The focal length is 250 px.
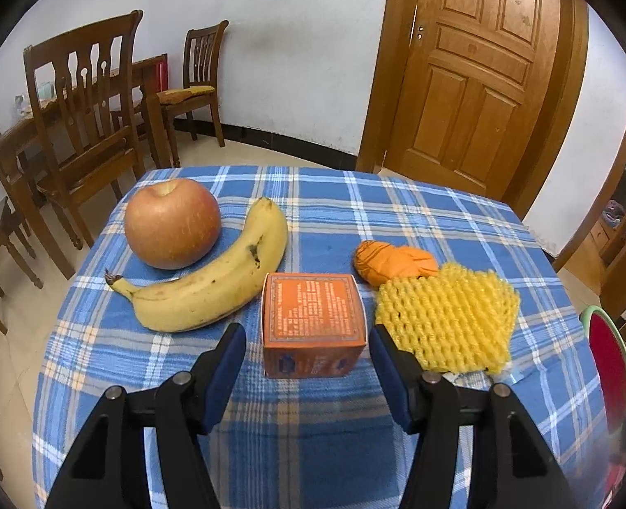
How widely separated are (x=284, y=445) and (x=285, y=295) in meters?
0.082

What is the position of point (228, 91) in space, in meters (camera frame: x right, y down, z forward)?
(-0.559, -1.103, 1.371)

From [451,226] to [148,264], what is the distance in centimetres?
29.3

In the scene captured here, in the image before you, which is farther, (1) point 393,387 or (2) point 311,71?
(2) point 311,71

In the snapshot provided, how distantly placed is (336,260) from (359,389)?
0.101 m

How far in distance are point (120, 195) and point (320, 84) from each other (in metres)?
1.212

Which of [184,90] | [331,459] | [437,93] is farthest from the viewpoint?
[184,90]

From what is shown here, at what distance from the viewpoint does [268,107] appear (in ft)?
4.448

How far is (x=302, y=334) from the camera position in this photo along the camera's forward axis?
0.107 metres

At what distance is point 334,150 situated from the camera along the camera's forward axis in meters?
1.360

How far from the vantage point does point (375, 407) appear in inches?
4.86

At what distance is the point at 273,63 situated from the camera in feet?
3.722

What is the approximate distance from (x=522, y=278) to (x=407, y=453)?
0.753 feet

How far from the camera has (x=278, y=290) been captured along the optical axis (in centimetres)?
12.2

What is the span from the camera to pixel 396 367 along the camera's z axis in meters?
0.082

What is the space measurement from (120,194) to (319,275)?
138.5 centimetres

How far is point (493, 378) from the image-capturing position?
13.0 cm

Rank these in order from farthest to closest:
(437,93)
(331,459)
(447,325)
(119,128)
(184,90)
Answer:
(184,90)
(437,93)
(119,128)
(447,325)
(331,459)

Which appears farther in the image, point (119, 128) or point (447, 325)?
point (119, 128)

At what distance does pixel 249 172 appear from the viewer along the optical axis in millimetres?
278

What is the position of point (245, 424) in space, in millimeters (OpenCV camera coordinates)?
(-36, 90, 110)

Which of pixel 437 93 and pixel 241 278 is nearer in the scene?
pixel 241 278

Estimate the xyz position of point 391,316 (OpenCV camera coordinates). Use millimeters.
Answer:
(46, 36, 141)
